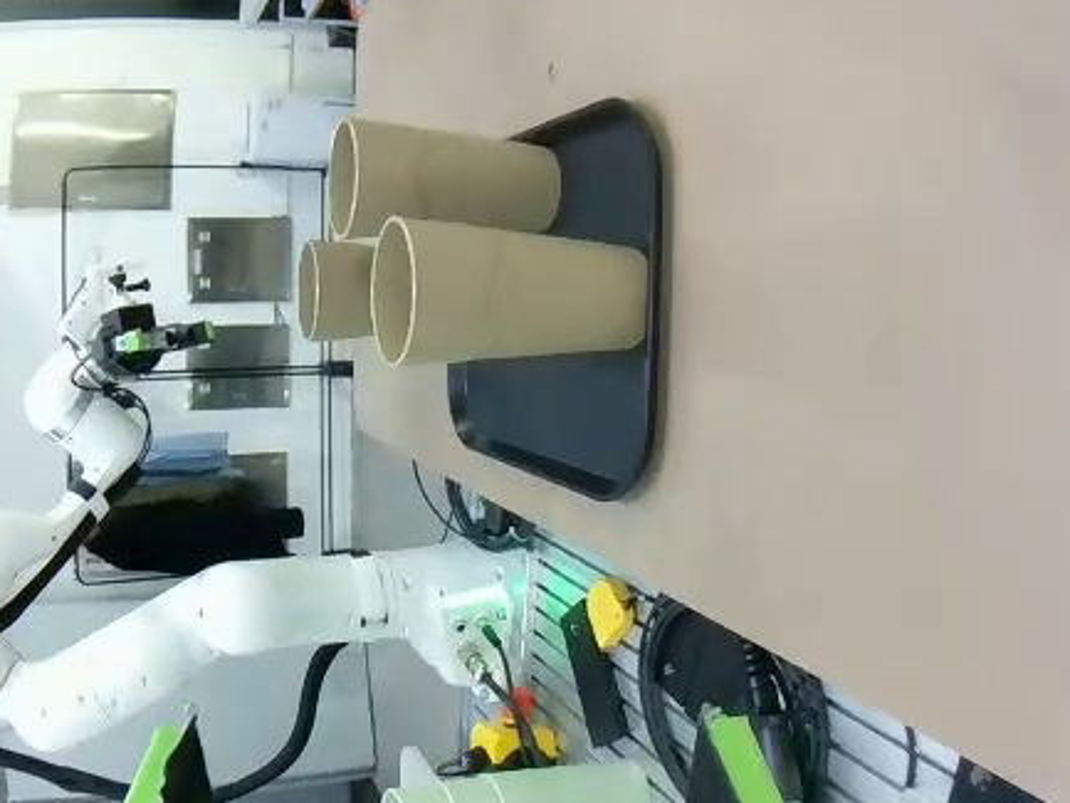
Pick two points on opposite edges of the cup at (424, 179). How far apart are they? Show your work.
True size ≈ 16.8 cm
Edge pixels: (329, 179), (559, 179)
Size in the image = 559 − 329 = 230 px
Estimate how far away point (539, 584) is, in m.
1.04
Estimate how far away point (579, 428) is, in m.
0.63
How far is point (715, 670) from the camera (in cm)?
70.3
